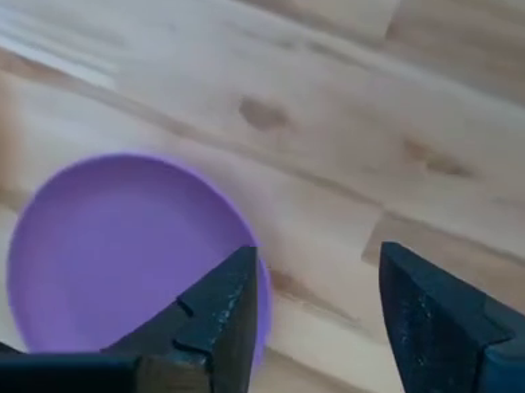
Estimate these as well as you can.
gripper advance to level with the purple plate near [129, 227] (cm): 20
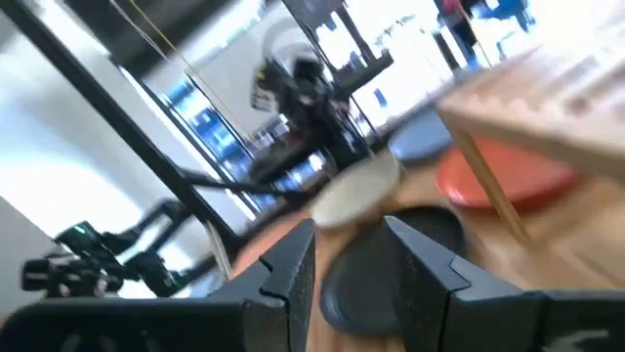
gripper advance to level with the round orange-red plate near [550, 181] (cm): 19
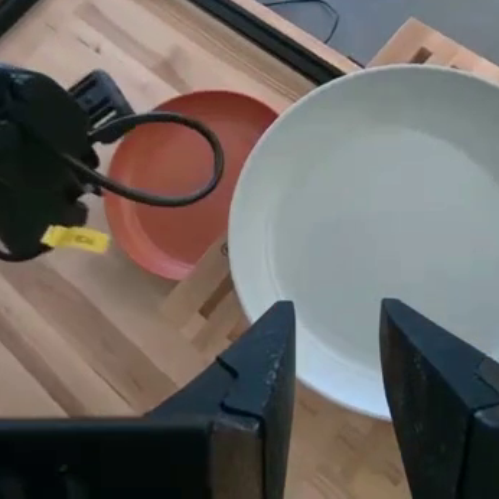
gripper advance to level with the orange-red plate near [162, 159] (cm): 39
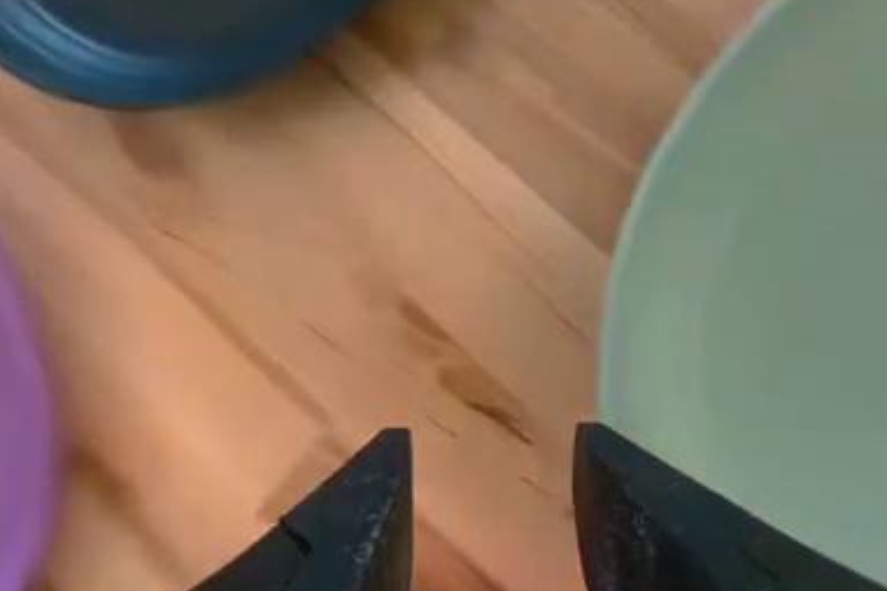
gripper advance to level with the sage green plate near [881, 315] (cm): 7
